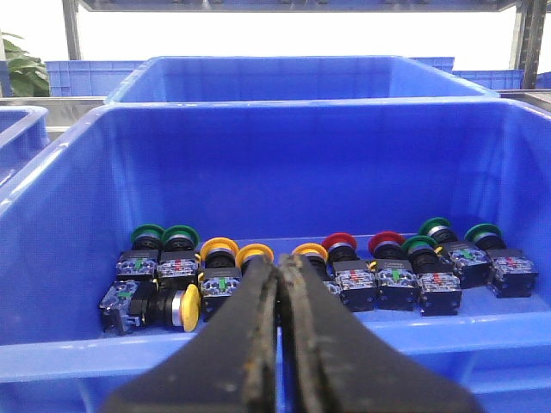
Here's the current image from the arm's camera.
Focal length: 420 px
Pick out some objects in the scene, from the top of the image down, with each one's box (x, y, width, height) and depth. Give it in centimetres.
- blue plastic bin: [106, 56, 392, 47], 69.8 cm
- blue plastic bin: [412, 57, 43, 16], 152.5 cm
- blue plastic bin: [46, 60, 97, 36], 140.3 cm
- blue plastic bin: [452, 70, 71, 19], 190.0 cm
- blue plastic bin: [0, 98, 551, 315], 45.0 cm
- blue plastic bin: [0, 107, 49, 80], 35.0 cm
- black motor with green cap: [419, 217, 72, 72], 40.4 cm
- black motor with green cap: [465, 223, 74, 75], 39.0 cm
- black motor with green cap: [158, 225, 42, 65], 39.0 cm
- black motor with green cap: [402, 235, 60, 81], 37.2 cm
- black motor with yellow cap: [199, 237, 43, 84], 38.1 cm
- black motor with yellow cap: [292, 243, 49, 53], 41.0 cm
- black motor with yellow cap: [236, 243, 38, 33], 41.2 cm

